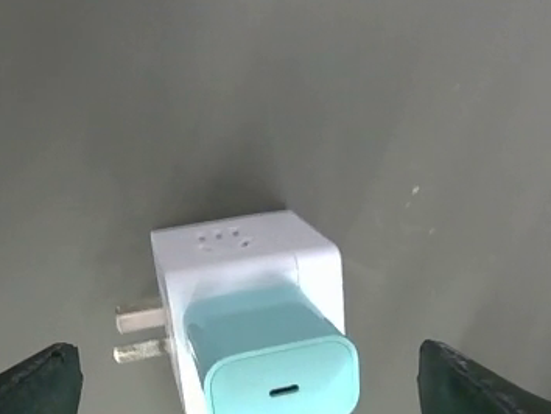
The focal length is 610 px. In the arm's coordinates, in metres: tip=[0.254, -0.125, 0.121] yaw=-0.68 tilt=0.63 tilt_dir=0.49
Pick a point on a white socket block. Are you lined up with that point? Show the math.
White socket block: pixel (220, 257)
Spot straight below the gripper: (234, 336)
Offset right in the image ≈ 0.006 m (measured parallel to the ground, though from here the point appears left of the landing spot)
Offset up in the image ≈ 0.010 m
Image right, in the arm's axes = (cos(yaw), sin(yaw)) = (cos(-0.68), sin(-0.68)) = (0.778, -0.629)
Image up, in the arm's axes = (-sin(yaw), cos(yaw)) = (0.629, 0.778)
Move = offset right × image right + offset up × image up = 0.006 × (0.778, -0.629) + 0.010 × (0.629, 0.778) = (0.011, 0.004) m
Goal = tip + move = (0.254, -0.125) + (0.011, 0.004) = (0.265, -0.121) m
Length of the move = √(0.011² + 0.004²) = 0.012 m
Lined up (within 0.02 m)? 0.012 < 0.02, so yes
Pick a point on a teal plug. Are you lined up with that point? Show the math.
Teal plug: pixel (277, 369)
Spot straight below the gripper: (234, 336)
Offset right in the image ≈ 0.011 m
Offset up in the image ≈ -0.008 m
Image right, in the arm's axes = (cos(yaw), sin(yaw)) = (cos(-0.68), sin(-0.68)) = (0.778, -0.629)
Image up, in the arm's axes = (-sin(yaw), cos(yaw)) = (0.629, 0.778)
Move = offset right × image right + offset up × image up = 0.011 × (0.778, -0.629) + (-0.008) × (0.629, 0.778) = (0.004, -0.013) m
Goal = tip + move = (0.254, -0.125) + (0.004, -0.013) = (0.258, -0.138) m
Length of the move = √(0.004² + (-0.013)²) = 0.014 m
Lined up (within 0.02 m)? 0.014 < 0.02, so yes
